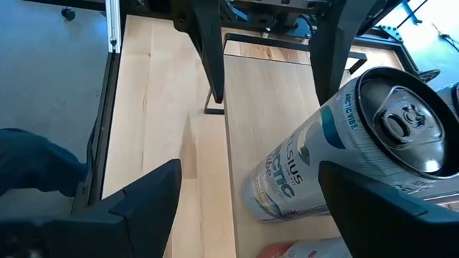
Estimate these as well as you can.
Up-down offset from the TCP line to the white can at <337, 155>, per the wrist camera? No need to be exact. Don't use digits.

up by eight millimetres

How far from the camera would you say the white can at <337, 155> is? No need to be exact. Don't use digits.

one hundred four millimetres

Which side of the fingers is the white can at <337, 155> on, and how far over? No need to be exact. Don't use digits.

right by thirty-six millimetres

